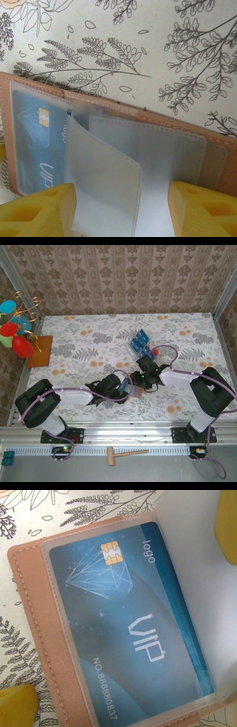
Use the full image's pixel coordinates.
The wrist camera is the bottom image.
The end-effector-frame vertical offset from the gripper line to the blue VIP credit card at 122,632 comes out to 2.5 centimeters up.
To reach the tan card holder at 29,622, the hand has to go left.
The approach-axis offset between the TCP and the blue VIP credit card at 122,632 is 1.1 centimeters.
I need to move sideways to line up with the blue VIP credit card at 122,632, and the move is 0.7 centimeters to the left.
